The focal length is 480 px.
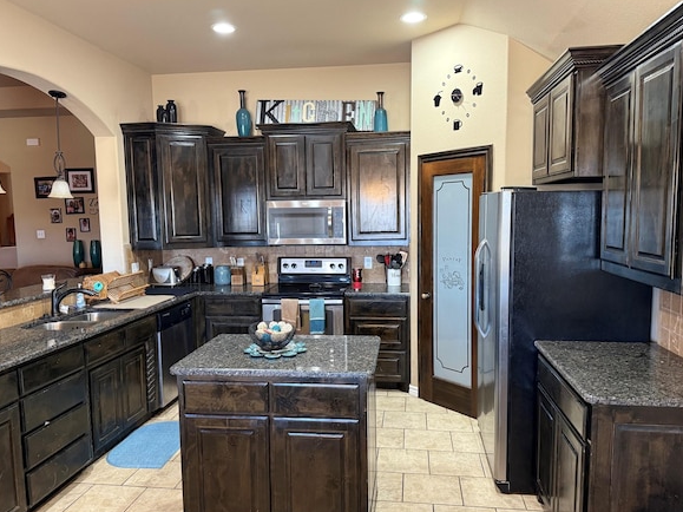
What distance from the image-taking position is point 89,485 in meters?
3.02

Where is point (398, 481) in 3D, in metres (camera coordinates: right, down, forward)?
(0.35, 1.41, 2.98)

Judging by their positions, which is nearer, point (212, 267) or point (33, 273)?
point (212, 267)

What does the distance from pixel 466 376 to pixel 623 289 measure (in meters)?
1.59

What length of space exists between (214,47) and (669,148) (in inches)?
147

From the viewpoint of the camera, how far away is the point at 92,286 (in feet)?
13.2

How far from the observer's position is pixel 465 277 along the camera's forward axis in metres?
3.90

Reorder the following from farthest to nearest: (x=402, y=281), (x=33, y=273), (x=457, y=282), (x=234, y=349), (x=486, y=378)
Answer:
1. (x=33, y=273)
2. (x=402, y=281)
3. (x=457, y=282)
4. (x=486, y=378)
5. (x=234, y=349)

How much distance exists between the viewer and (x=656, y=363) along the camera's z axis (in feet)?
7.58

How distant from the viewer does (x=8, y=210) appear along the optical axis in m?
8.18

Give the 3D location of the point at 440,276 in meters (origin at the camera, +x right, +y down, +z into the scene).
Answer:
(0.84, 0.18, 4.10)

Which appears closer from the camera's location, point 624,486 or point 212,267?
point 624,486

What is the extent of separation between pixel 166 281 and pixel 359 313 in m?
2.03

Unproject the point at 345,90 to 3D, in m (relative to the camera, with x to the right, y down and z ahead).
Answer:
(0.04, -1.71, 5.00)

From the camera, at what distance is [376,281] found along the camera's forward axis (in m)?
5.03

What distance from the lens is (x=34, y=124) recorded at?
6.68 meters

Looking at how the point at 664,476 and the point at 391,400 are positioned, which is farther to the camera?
the point at 391,400

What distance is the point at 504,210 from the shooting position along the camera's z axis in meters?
2.76

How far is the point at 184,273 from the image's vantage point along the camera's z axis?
5224mm

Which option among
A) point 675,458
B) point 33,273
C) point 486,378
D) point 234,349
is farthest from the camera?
point 33,273

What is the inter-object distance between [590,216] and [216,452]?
7.62 ft

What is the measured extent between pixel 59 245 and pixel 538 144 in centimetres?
646

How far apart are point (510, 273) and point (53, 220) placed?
649 centimetres
